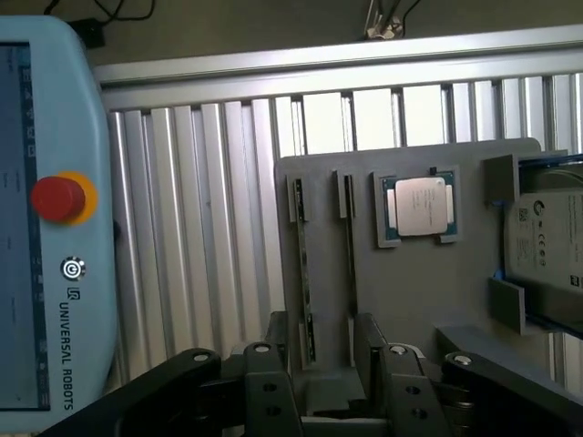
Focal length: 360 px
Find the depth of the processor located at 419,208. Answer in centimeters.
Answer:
26.5 cm.
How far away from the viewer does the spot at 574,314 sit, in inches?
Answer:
8.3 in.
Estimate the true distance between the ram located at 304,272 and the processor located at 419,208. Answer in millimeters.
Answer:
98 mm.
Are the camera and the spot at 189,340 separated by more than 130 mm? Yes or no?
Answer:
Yes.
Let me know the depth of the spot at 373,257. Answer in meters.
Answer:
0.280 m.
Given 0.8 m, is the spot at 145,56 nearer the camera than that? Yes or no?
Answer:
No.
